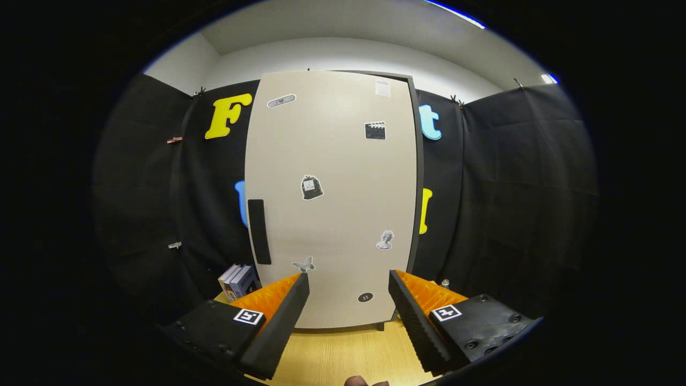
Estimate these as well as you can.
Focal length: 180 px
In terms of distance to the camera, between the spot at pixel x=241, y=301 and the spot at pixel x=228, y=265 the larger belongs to the spot at pixel x=228, y=265.
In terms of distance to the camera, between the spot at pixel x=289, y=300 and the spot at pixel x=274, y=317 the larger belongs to the spot at pixel x=289, y=300.
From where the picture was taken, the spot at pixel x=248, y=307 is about 0.072 m away.
